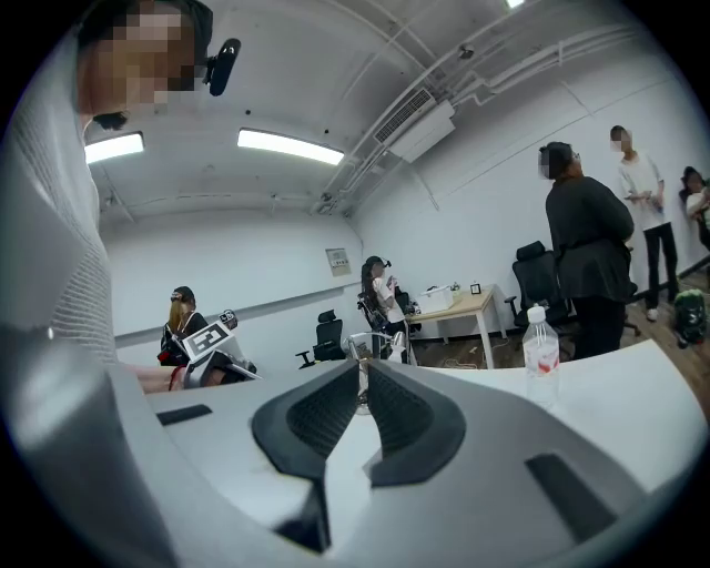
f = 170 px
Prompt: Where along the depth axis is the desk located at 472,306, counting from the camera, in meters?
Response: 1.290 meters

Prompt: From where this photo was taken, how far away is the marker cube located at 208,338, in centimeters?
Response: 17.3 centimeters

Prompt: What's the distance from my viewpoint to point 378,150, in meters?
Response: 2.179 meters

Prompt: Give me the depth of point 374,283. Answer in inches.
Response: 67.5 inches

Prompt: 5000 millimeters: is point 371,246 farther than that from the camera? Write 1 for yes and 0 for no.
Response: 0

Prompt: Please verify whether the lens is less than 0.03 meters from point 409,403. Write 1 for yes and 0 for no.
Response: 0

